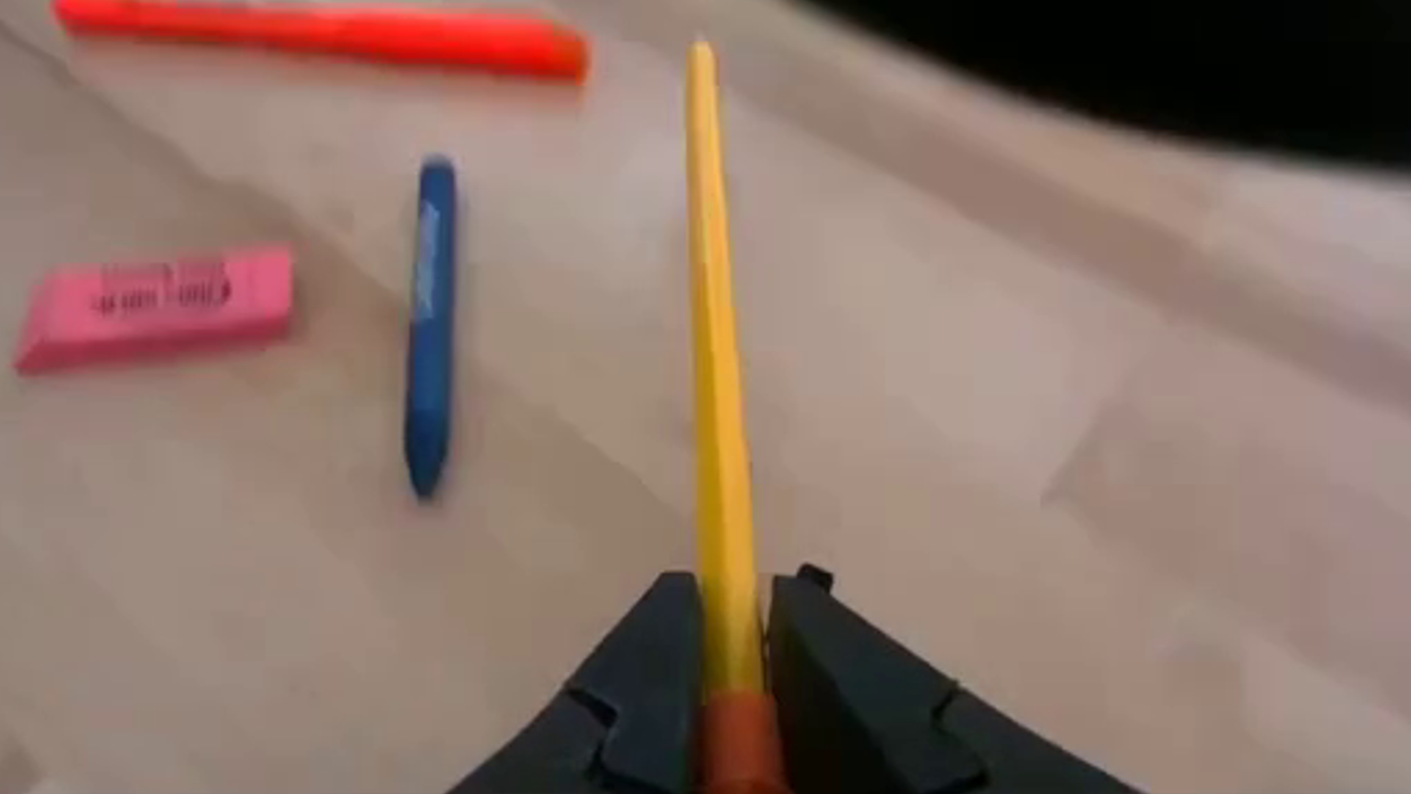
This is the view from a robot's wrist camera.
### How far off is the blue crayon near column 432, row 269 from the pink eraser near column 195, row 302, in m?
~0.044 metres

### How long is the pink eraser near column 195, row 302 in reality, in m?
Best guess, 0.048 metres.

